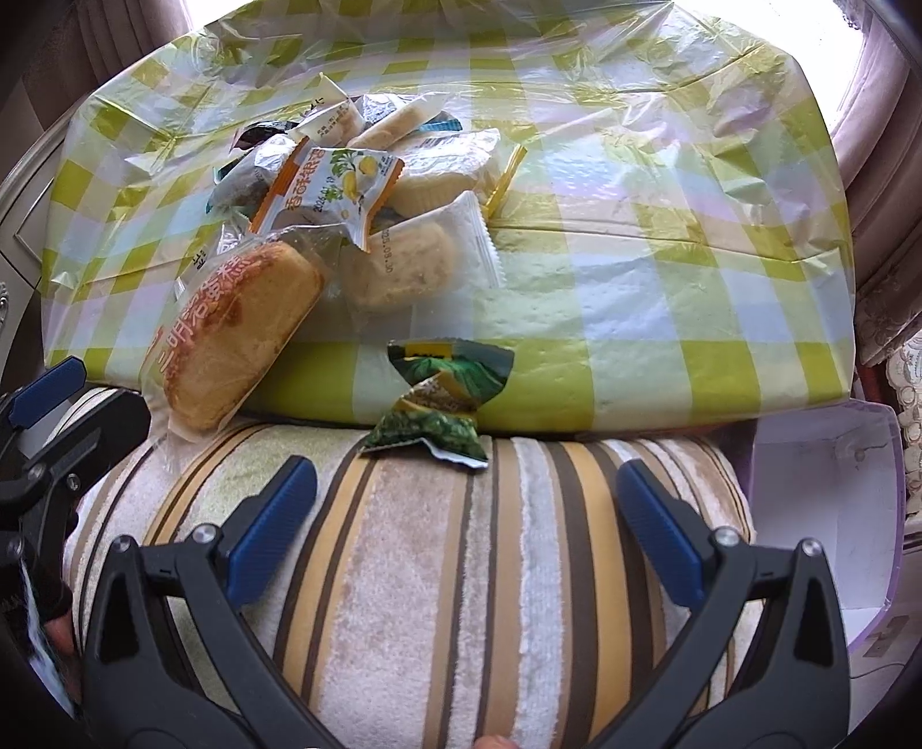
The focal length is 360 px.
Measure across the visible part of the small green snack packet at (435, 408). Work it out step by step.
Physical span ~ 4.5 cm
Endpoints: (426, 447), (453, 339)
Apparent span = sqrt((453 - 426)**2 + (447 - 339)**2) = 111 px
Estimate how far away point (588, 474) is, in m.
0.12
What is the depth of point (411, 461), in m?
0.13
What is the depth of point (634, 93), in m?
0.29
